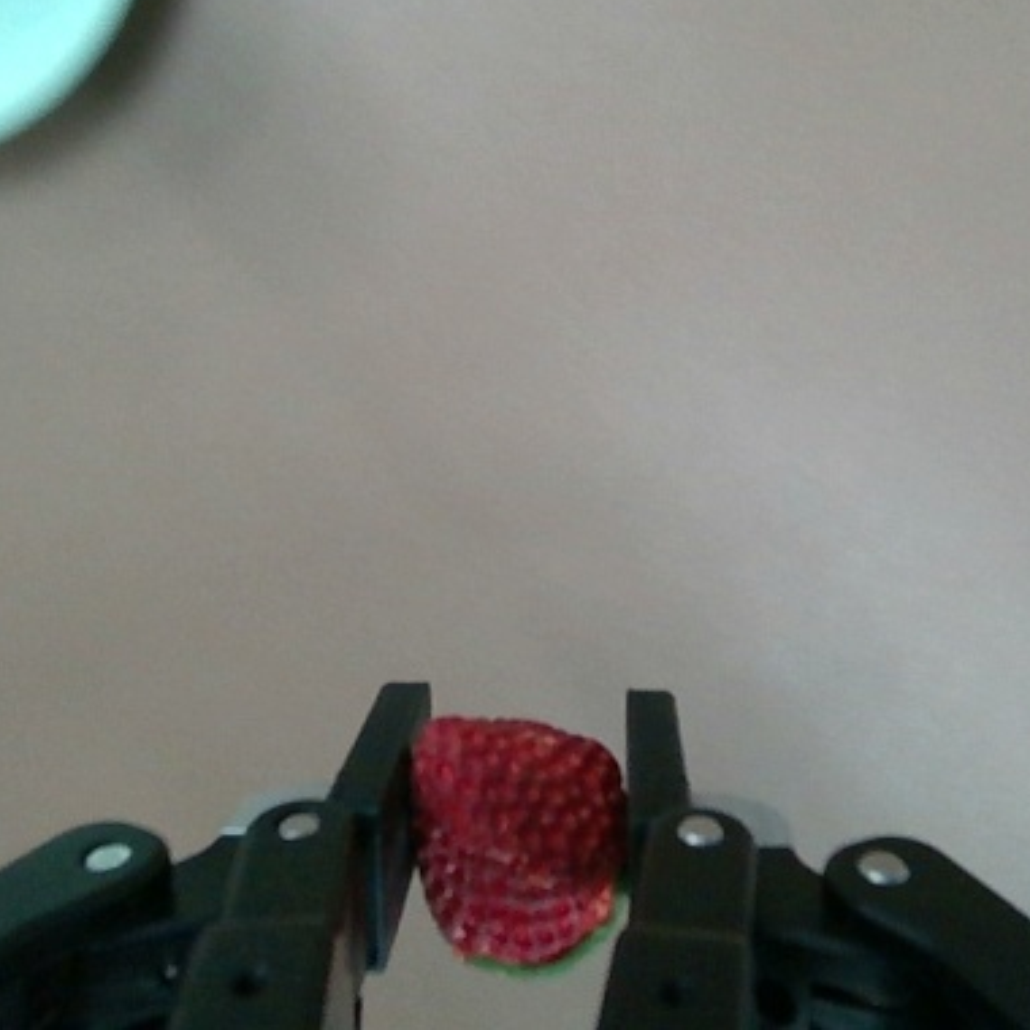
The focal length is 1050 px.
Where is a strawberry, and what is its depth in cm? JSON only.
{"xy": [519, 800], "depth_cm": 13.6}
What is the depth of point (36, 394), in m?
0.366
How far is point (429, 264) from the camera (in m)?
0.369
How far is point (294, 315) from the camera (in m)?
0.368
